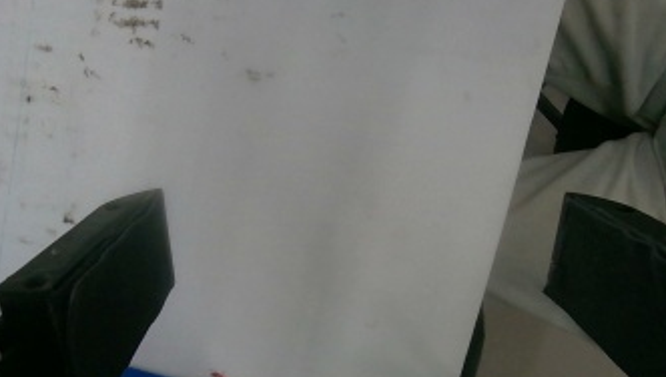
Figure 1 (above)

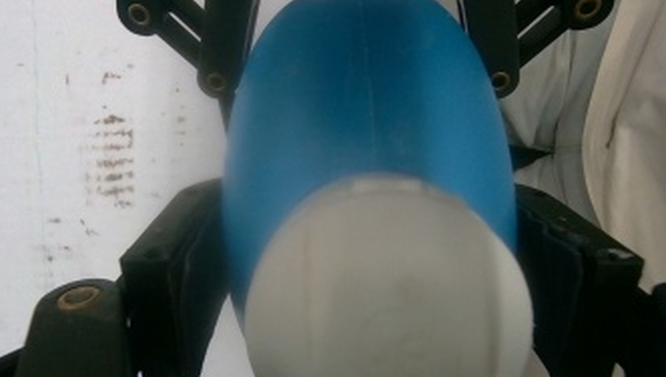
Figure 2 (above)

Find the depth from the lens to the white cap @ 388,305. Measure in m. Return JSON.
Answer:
{"value_m": 0.054}
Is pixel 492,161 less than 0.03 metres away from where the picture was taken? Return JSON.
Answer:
{"value": false}
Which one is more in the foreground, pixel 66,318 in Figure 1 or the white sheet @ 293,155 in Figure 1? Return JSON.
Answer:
{"value": "pixel 66,318 in Figure 1"}
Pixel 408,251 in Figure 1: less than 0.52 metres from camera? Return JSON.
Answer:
{"value": true}
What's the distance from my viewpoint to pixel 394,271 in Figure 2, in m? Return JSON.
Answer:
{"value_m": 0.054}
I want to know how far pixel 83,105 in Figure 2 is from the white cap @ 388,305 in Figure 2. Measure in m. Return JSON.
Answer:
{"value_m": 0.357}
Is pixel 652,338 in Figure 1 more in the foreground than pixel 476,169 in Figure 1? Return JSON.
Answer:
{"value": true}
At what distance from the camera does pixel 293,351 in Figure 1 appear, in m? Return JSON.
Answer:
{"value_m": 0.268}
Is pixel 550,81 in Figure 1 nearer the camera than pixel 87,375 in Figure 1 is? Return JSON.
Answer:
{"value": false}
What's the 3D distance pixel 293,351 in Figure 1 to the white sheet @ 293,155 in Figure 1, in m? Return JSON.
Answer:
{"value_m": 0.122}
